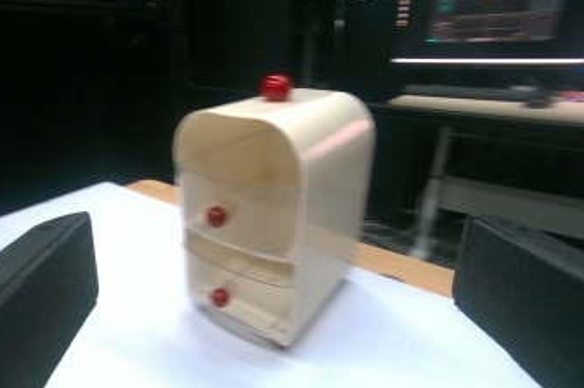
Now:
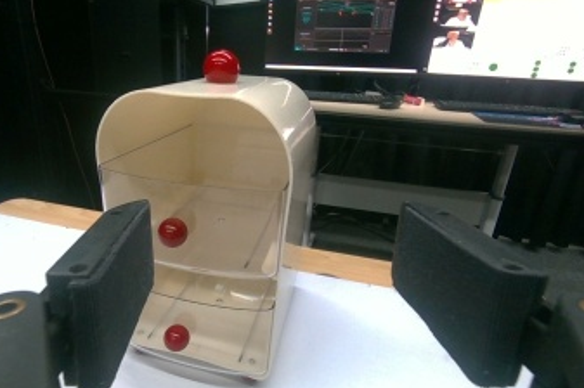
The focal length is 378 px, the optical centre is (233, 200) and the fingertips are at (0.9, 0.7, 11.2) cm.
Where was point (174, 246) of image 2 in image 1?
[217, 227]
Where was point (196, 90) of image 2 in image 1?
[245, 110]
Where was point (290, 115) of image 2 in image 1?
[321, 132]
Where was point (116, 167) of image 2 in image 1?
[189, 166]
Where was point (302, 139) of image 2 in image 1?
[332, 152]
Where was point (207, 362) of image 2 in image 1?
[245, 323]
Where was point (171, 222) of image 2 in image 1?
[216, 209]
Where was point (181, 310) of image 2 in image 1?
[227, 278]
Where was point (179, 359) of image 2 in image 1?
[225, 316]
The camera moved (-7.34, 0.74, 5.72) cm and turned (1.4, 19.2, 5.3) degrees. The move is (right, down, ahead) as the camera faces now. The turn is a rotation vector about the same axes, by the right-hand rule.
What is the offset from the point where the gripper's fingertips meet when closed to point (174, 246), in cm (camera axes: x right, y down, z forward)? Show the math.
In image 1: (217, 227)
Lens distortion: small
Corrected for the turn = (217, 227) rotated by (-1.4, -19.2, -5.3) degrees = (86, 246)
Parallax in x = 86 - 174 = -88 px
Pixels from centre = 86 - 233 = -147 px
Depth = (focal length × move right - pixels from centre × move ahead) / parallax = (378 × (-7.34) - (-147) × 5.72) / (-88) = (-2774.52 - (-840.84)) / (-88) = -1933.68 / (-88) = 22.0 cm
Right of the camera = (x - centre x) × depth / focal length = (174 - 233) × 22.0 / 378 = -3.4 cm
Down from the camera = (y - centre y) × depth / focal length = (246 - 200) × 22.0 / 378 = 2.7 cm
From the fingertips = (right, down, depth) - fingertips = (-3.4, 2.7, 22.0) - (0.9, 0.7, 11.2) = (-4.3, 2.0, 10.8) cm
Between the fingers? no
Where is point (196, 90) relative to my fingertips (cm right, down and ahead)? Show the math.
In image 1: (245, 110)
Lens distortion: small
Corrected for the turn = (245, 110) rotated by (-1.4, -19.2, -5.3) degrees = (107, 121)
Parallax in x = 107 - 196 = -89 px
Pixels from centre = 107 - 233 = -126 px
Depth = (focal length × move right - pixels from centre × move ahead) / parallax = (378 × (-7.34) - (-126) × 5.72) / (-89) = (-2774.52 - (-720.72)) / (-89) = -2053.8 / (-89) = 23.1 cm
Right of the camera = (x - centre x) × depth / focal length = (196 - 233) × 23.1 / 378 = -2.3 cm
Down from the camera = (y - centre y) × depth / focal length = (90 - 200) × 23.1 / 378 = -6.7 cm
From the fingertips = (right, down, depth) - fingertips = (-2.3, -6.7, 23.1) - (0.9, 0.7, 11.2) = (-3.2, -7.4, 11.9) cm
Between the fingers? no
